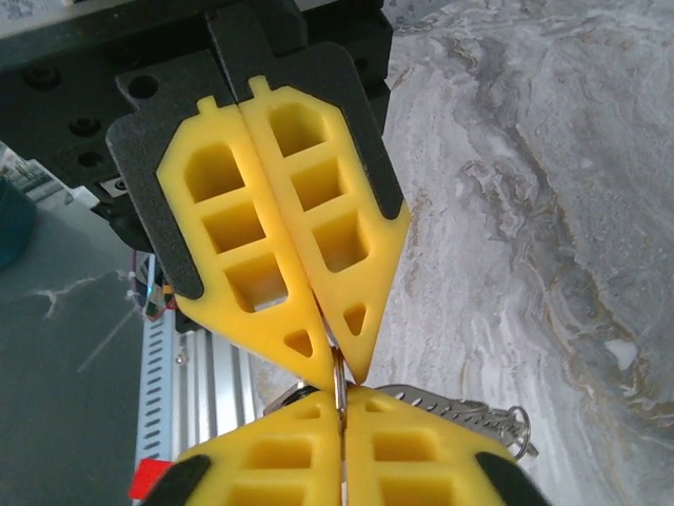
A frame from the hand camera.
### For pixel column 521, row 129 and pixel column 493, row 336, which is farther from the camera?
Pixel column 521, row 129.

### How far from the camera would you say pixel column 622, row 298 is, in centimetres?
30.9 centimeters.

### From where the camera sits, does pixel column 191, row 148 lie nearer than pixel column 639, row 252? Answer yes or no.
Yes.

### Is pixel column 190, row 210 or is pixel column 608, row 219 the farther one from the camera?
Pixel column 608, row 219.

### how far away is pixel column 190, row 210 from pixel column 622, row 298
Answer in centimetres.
33.8 centimeters.

